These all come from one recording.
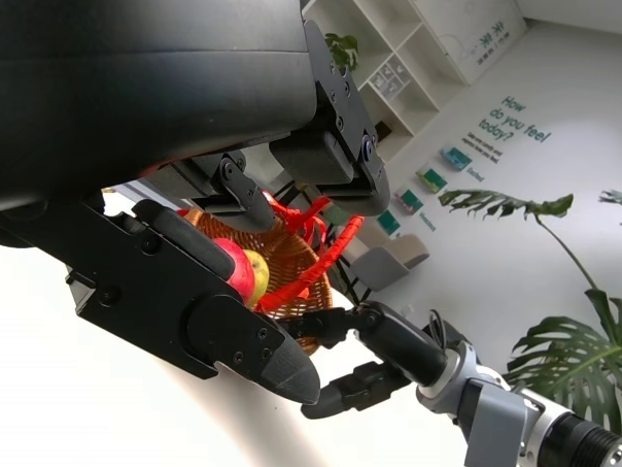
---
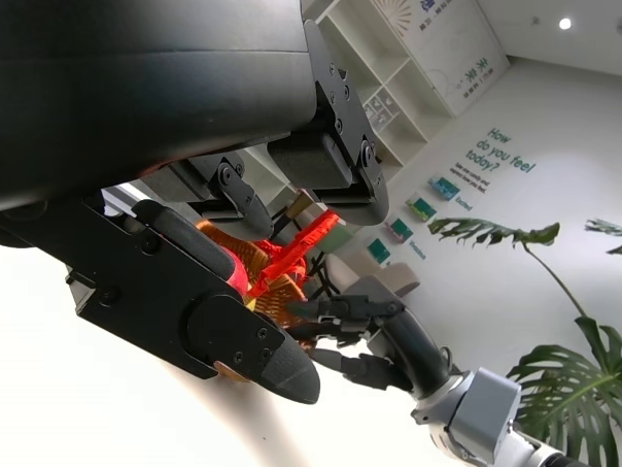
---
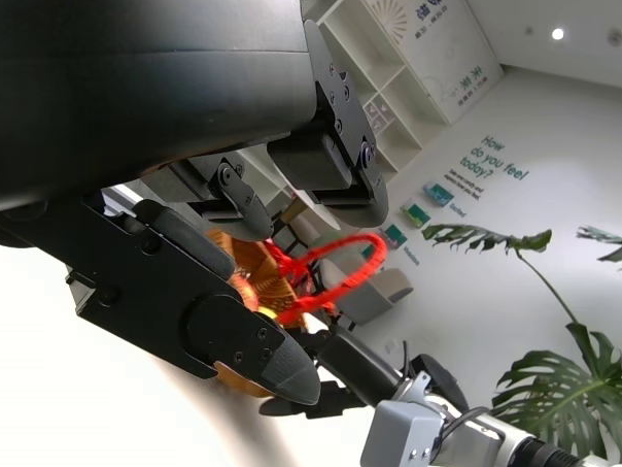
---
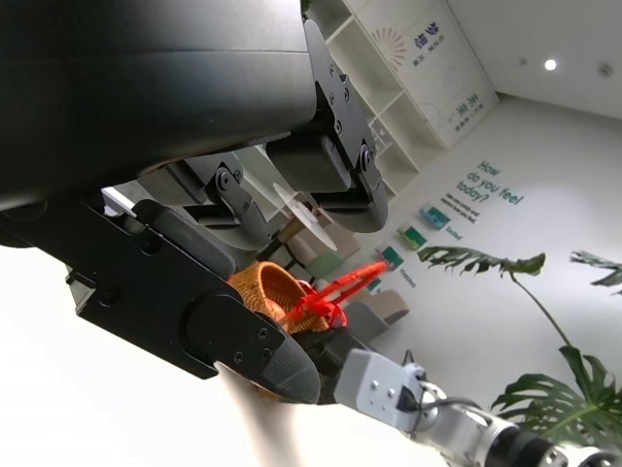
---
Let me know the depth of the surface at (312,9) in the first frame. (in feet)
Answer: The depth is 11.7 ft.
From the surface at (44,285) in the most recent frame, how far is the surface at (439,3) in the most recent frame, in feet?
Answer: Around 12.7 ft.
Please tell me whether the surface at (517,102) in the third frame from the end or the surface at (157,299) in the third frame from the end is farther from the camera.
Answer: My answer is the surface at (517,102) in the third frame from the end.
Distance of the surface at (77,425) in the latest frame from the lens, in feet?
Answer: Close to 0.9 ft.
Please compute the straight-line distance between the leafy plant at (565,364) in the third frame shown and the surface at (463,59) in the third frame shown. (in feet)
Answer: 10.2 ft
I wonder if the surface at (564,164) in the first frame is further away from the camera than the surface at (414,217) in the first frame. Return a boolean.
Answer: false
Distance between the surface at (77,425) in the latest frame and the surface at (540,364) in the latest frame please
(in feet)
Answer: My estimate is 9.0 ft.
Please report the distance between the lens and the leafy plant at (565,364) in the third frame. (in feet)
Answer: Close to 4.7 ft.
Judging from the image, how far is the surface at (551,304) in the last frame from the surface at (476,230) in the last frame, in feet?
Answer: roughly 2.9 ft
